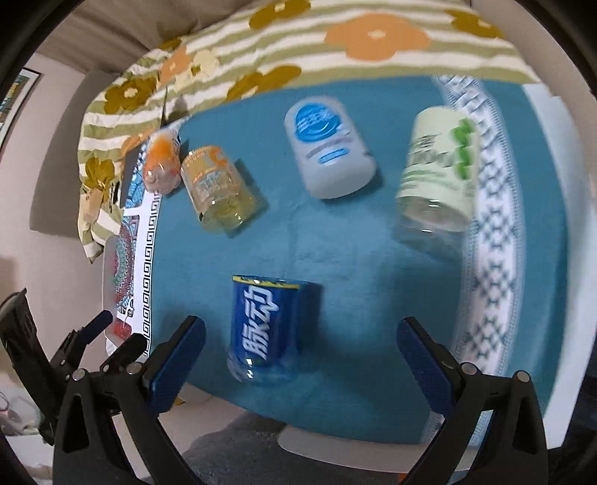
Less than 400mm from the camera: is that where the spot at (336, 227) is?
Yes
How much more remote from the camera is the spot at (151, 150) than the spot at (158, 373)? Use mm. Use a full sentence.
Taking the spot at (158, 373) as the reference, the spot at (151, 150) is farther away by 186mm.
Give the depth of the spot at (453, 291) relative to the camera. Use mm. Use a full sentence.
The camera sees the spot at (453, 291) at a depth of 164mm.
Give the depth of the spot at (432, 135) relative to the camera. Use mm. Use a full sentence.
The spot at (432, 135) is at a depth of 127mm.
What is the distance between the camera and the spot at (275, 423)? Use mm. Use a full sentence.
The distance from the camera to the spot at (275, 423) comes out to 208mm.
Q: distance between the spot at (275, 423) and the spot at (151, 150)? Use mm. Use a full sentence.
Between the spot at (275, 423) and the spot at (151, 150), the distance is 383mm.
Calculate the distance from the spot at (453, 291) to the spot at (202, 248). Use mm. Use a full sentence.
The segment joining the spot at (453, 291) and the spot at (202, 248) has a length of 273mm.
